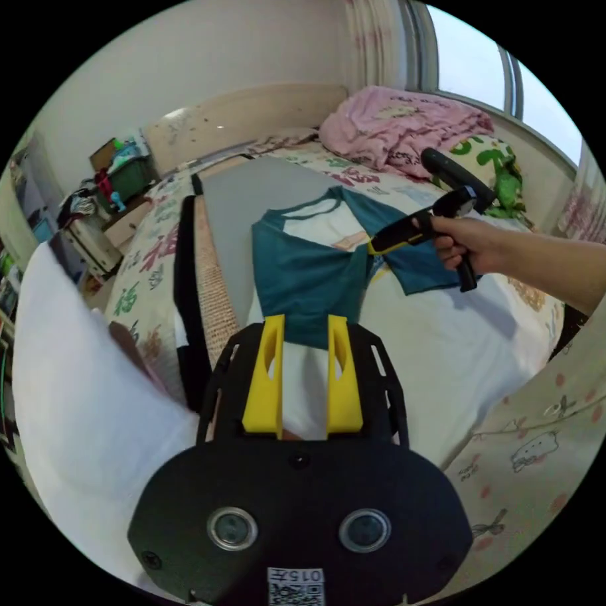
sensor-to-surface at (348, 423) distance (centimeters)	5.9
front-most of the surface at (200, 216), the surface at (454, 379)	surface at (454, 379)
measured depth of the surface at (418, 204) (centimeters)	57.5
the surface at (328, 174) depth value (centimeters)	77.8
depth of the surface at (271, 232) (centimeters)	47.1
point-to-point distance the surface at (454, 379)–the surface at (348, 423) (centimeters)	30.6
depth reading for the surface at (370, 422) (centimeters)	5.9
